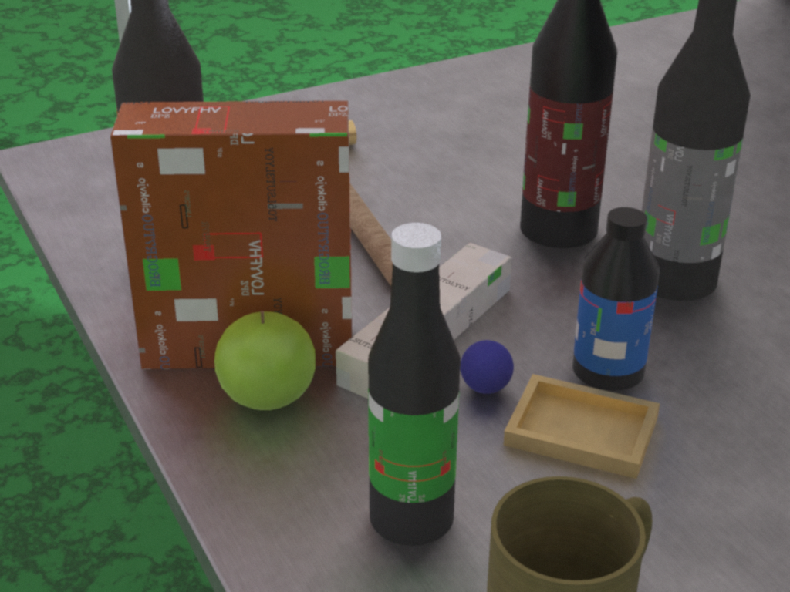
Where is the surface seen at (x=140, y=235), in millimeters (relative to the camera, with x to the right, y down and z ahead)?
(-195, -46, 957)

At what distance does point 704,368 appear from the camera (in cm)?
103.3

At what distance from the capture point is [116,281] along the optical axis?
1139mm

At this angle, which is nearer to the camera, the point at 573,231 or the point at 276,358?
the point at 276,358

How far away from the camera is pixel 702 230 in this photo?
3.535 ft

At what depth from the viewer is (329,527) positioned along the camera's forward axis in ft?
2.874

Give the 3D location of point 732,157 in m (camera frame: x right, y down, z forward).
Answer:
(0.283, -0.116, 1.048)

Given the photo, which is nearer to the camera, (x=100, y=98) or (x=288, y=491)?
(x=288, y=491)

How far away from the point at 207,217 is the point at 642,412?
0.367 m

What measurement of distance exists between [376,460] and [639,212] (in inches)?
11.51

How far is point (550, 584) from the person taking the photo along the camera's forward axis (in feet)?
2.272

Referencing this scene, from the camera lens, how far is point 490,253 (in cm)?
111.4

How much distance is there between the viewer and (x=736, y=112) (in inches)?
40.25

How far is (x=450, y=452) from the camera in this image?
0.832 metres

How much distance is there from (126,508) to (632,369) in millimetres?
1196

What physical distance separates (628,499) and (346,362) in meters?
0.297

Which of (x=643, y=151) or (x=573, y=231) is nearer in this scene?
(x=573, y=231)
